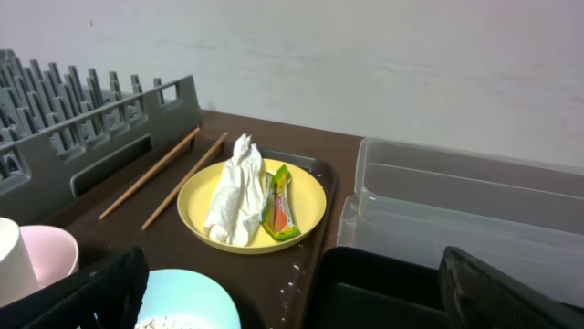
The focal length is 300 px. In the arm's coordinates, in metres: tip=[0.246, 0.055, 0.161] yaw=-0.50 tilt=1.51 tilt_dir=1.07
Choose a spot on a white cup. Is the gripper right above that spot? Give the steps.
White cup: pixel (19, 284)
Going straight down, the gripper lands: below the image
Offset right in the image ≈ -0.183 m
Offset up in the image ≈ 0.070 m
Image right, in the arm's axes = (cos(yaw), sin(yaw)) = (cos(-0.50), sin(-0.50)) = (0.878, -0.479)
Image up, in the arm's axes = (-sin(yaw), cos(yaw)) = (0.479, 0.878)
Move = offset right × image right + offset up × image up = -0.183 × (0.878, -0.479) + 0.070 × (0.479, 0.878) = (-0.127, 0.149) m
Target = tip + move = (0.246, 0.055) + (-0.127, 0.149) = (0.119, 0.204) m
Length of the move = √((-0.127)² + 0.149²) = 0.196 m
Lined up (within 0.02 m)? 0.196 ≥ 0.02, so no
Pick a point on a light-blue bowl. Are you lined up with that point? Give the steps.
Light-blue bowl: pixel (183, 293)
Going straight down, the gripper lands: below the image
Offset right in the image ≈ -0.084 m
Offset up in the image ≈ 0.093 m
Image right, in the arm's axes = (cos(yaw), sin(yaw)) = (cos(-0.50), sin(-0.50)) = (0.878, -0.479)
Image up, in the arm's axes = (-sin(yaw), cos(yaw)) = (0.479, 0.878)
Move = offset right × image right + offset up × image up = -0.084 × (0.878, -0.479) + 0.093 × (0.479, 0.878) = (-0.029, 0.122) m
Target = tip + move = (0.246, 0.055) + (-0.029, 0.122) = (0.217, 0.177) m
Length of the move = √((-0.029)² + 0.122²) = 0.125 m
Lined up (within 0.02 m)? 0.125 ≥ 0.02, so no
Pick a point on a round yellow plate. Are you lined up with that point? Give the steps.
Round yellow plate: pixel (307, 196)
Going straight down, the gripper lands: below the image
Offset right in the image ≈ 0.025 m
Offset up in the image ≈ 0.260 m
Image right, in the arm's axes = (cos(yaw), sin(yaw)) = (cos(-0.50), sin(-0.50)) = (0.878, -0.479)
Image up, in the arm's axes = (-sin(yaw), cos(yaw)) = (0.479, 0.878)
Move = offset right × image right + offset up × image up = 0.025 × (0.878, -0.479) + 0.260 × (0.479, 0.878) = (0.146, 0.216) m
Target = tip + move = (0.246, 0.055) + (0.146, 0.216) = (0.392, 0.271) m
Length of the move = √(0.146² + 0.216²) = 0.261 m
Lined up (within 0.02 m)? 0.261 ≥ 0.02, so no
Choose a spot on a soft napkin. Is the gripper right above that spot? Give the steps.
Soft napkin: pixel (234, 215)
Going straight down, the gripper lands: below the image
Offset right in the image ≈ -0.063 m
Offset up in the image ≈ 0.206 m
Image right, in the arm's axes = (cos(yaw), sin(yaw)) = (cos(-0.50), sin(-0.50)) = (0.878, -0.479)
Image up, in the arm's axes = (-sin(yaw), cos(yaw)) = (0.479, 0.878)
Move = offset right × image right + offset up × image up = -0.063 × (0.878, -0.479) + 0.206 × (0.479, 0.878) = (0.043, 0.211) m
Target = tip + move = (0.246, 0.055) + (0.043, 0.211) = (0.289, 0.266) m
Length of the move = √(0.043² + 0.211²) = 0.215 m
Lined up (within 0.02 m)? 0.215 ≥ 0.02, so no
